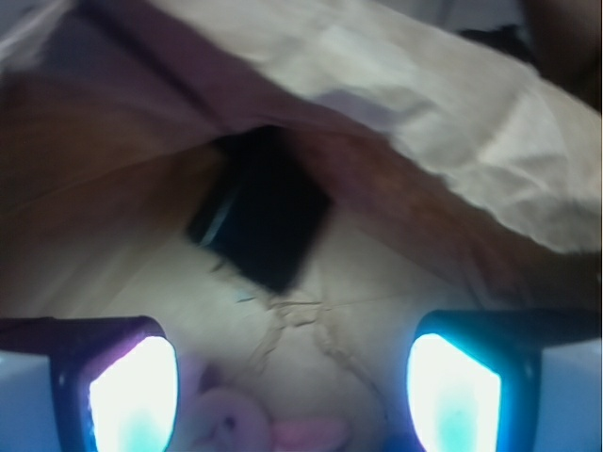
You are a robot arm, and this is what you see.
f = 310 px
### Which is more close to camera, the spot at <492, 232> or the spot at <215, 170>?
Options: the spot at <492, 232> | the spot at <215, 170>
the spot at <492, 232>

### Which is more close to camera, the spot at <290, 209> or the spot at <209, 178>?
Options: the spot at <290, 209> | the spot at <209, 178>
the spot at <290, 209>

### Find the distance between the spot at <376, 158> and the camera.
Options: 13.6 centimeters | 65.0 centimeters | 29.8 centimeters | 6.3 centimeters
13.6 centimeters

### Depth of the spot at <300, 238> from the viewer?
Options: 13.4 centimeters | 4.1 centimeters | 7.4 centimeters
13.4 centimeters

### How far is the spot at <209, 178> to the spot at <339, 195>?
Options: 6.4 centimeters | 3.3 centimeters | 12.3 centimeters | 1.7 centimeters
6.4 centimeters

